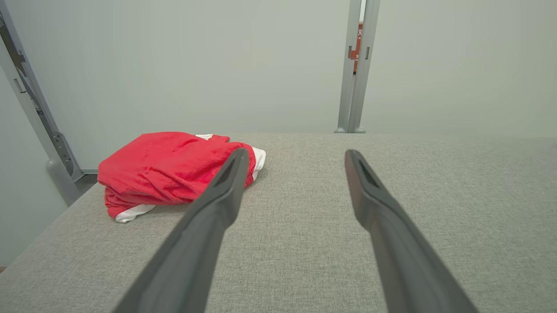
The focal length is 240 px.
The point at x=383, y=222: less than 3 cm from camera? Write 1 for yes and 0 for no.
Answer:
0
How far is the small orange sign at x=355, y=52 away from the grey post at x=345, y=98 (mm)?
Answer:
144 mm
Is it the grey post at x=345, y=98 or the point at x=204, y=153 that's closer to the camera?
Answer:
the point at x=204, y=153
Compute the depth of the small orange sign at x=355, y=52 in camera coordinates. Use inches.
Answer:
26.0 in
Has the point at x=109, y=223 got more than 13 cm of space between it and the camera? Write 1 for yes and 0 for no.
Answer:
1
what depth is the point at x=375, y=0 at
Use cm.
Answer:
59.2 cm
